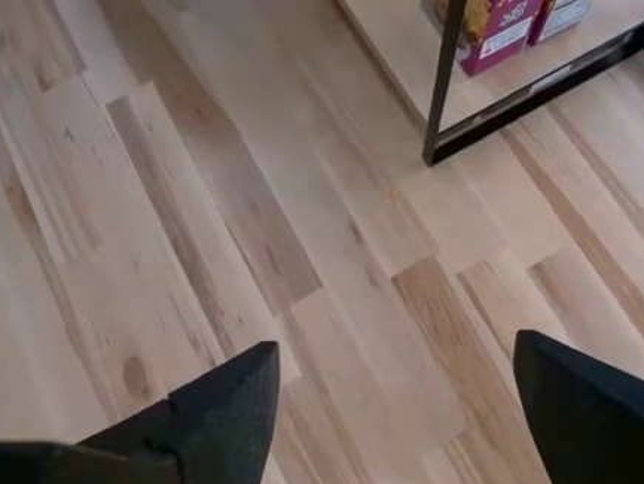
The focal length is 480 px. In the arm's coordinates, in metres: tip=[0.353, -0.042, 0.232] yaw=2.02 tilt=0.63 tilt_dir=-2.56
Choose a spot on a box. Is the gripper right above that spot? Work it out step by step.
Box: pixel (510, 27)
Spot straight below the gripper: (399, 385)
Offset right in the image ≈ 0.074 m
Offset up in the image ≈ 0.216 m
Image right, in the arm's axes = (cos(yaw), sin(yaw)) = (cos(2.02), sin(2.02)) = (-0.434, 0.901)
Image up, in the arm's axes = (-sin(yaw), cos(yaw)) = (-0.901, -0.434)
Move = offset right × image right + offset up × image up = 0.074 × (-0.434, 0.901) + 0.216 × (-0.901, -0.434) = (-0.227, -0.027) m
Target = tip + move = (0.353, -0.042) + (-0.227, -0.027) = (0.126, -0.069) m
Length of the move = √((-0.227)² + (-0.027)²) = 0.229 m
Lined up (within 0.02 m)? 0.229 ≥ 0.02, so no
